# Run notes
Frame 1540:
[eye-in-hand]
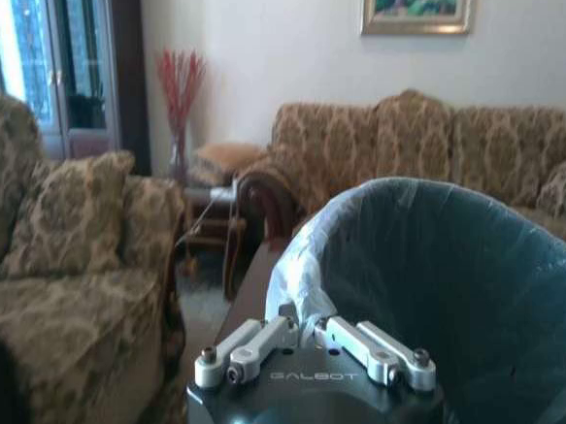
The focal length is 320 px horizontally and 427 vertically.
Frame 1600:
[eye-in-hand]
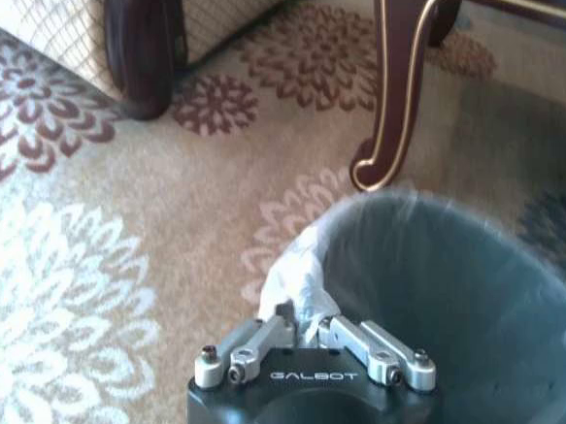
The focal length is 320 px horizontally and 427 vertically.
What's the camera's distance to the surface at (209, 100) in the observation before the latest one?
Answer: Relative to the camera, the surface at (209, 100) in the observation before the latest one sits at a depth of 2.72 m.
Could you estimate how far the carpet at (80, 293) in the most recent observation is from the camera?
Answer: The carpet at (80, 293) in the most recent observation lies at roughly 0.51 m from the camera.
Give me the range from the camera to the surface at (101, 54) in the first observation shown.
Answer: Along the camera's viewing axis, the surface at (101, 54) in the first observation shown is 2.35 m out.
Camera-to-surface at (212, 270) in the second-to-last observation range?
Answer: The surface at (212, 270) in the second-to-last observation sits 2.39 m from the camera.
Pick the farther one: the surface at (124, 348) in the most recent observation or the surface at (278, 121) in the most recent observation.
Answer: Of the surface at (124, 348) in the most recent observation and the surface at (278, 121) in the most recent observation, the camera is farther from the surface at (278, 121) in the most recent observation.
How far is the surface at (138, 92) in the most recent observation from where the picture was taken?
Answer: The distance between the camera and the surface at (138, 92) in the most recent observation comes out to 0.73 m.
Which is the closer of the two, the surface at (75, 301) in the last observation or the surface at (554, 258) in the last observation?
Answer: In the comparison between the surface at (75, 301) in the last observation and the surface at (554, 258) in the last observation, the closer to the camera is the surface at (75, 301) in the last observation.
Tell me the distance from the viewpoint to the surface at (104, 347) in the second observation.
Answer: Relative to the camera, the surface at (104, 347) in the second observation sits at a depth of 0.46 m.
